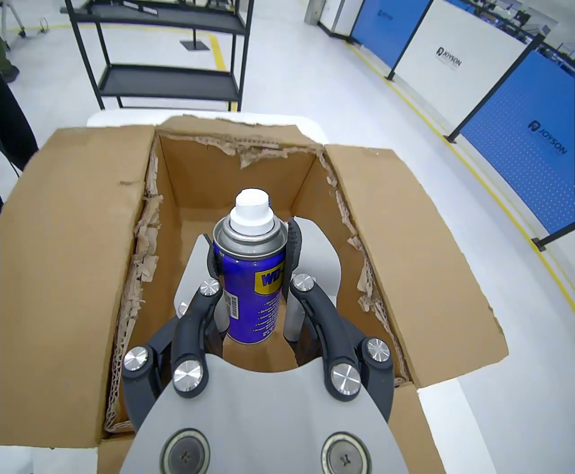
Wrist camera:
1. Compute the depth of the cardboard box at (x=67, y=234) in camera coordinates.
186mm
2. How far apart are the cardboard box at (x=67, y=234) and the blue spray can at (x=249, y=283) in real space, point to point?
173mm
3. Is the surface at (x=363, y=64) farther from the camera than the blue spray can at (x=249, y=283)? Write 1 for yes and 0 for no.
1
4. Camera-to-surface at (x=146, y=291) range?
198mm
5. How far off is the surface at (x=276, y=145) from whoever took this picture?
309mm
6. What is the distance between the surface at (x=348, y=109) and the surface at (x=350, y=188), measured point to point?
2541mm
7. How far back from the lens is the surface at (x=350, y=188)?
275mm
